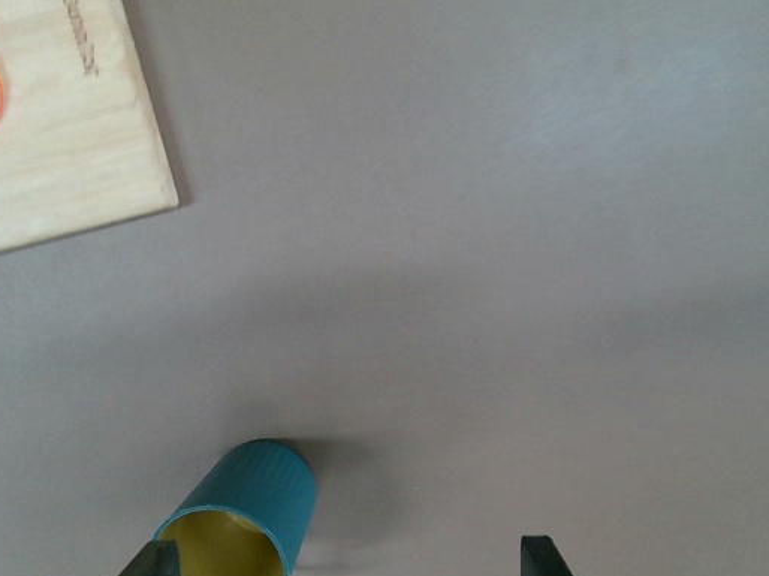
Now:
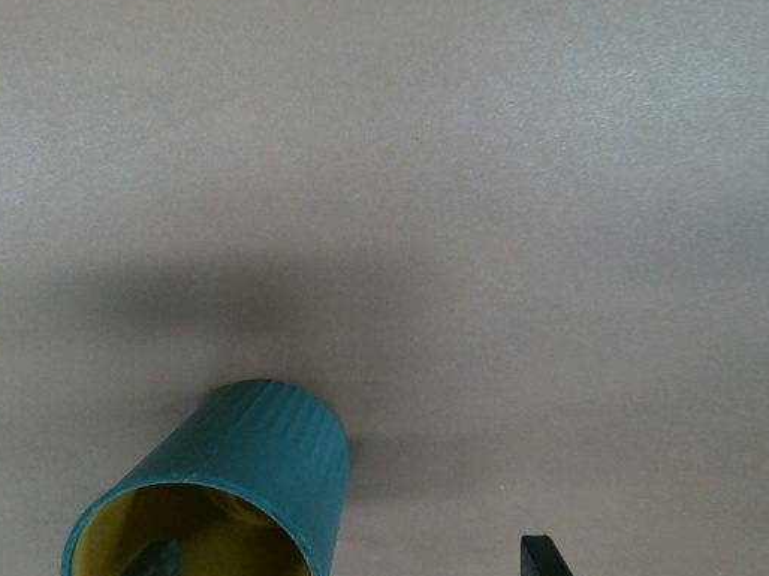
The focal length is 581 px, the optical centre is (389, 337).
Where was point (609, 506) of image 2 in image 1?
[491, 491]
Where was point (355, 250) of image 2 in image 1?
[297, 353]
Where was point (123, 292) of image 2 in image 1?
[162, 398]
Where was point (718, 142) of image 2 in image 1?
[505, 256]
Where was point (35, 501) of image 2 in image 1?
[127, 536]
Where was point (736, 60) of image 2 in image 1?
[504, 207]
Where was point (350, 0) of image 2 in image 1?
[267, 210]
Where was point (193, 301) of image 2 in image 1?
[205, 398]
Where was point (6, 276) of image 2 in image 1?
[91, 398]
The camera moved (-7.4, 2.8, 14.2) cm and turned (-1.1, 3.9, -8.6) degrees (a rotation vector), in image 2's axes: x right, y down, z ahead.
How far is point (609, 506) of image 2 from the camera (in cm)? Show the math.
In image 1: (491, 491)
Lens distortion: small
With the camera's turn undone = (491, 491) rotated by (1.1, -3.9, 8.6) degrees = (427, 488)
Disparity in x = 427 - 609 = -182 px
Pixels from centre = 427 - 389 = 38 px
Depth = (focal length * move right - pixels from centre * move ahead) / disparity = (581 * (-7.4) - 38 * 14.2) / (-182) = (-4299.4 - 539.6) / (-182) = -4839 / (-182) = 26.6 cm
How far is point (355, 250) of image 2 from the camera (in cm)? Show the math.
In image 1: (297, 353)
Lens distortion: small
With the camera's turn undone = (297, 353) rotated by (1.1, -3.9, 8.6) degrees = (256, 325)
Disparity in x = 256 - 355 = -99 px
Pixels from centre = 256 - 389 = -133 px
Depth = (focal length * move right - pixels from centre * move ahead) / disparity = (581 * (-7.4) - (-133) * 14.2) / (-99) = (-4299.4 - (-1888.6)) / (-99) = -2410.8 / (-99) = 24.4 cm
